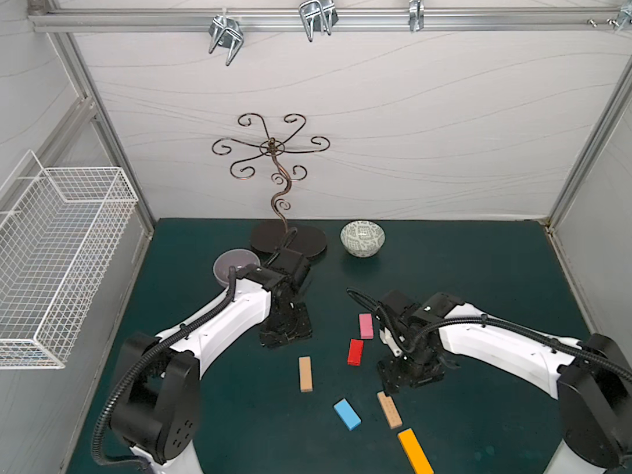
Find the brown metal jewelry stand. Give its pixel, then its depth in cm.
(304, 240), 117.9 cm
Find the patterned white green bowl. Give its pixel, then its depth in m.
(361, 238), 1.189 m
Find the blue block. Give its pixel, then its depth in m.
(348, 415), 0.872 m
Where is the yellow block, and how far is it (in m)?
(422, 469), 0.808 m
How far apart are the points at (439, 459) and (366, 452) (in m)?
0.142
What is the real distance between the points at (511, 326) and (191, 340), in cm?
40.8
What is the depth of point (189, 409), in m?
0.481
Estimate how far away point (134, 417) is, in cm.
48.3
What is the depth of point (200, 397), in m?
0.497
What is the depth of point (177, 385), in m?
0.464
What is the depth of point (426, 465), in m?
0.810
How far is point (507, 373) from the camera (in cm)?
56.2
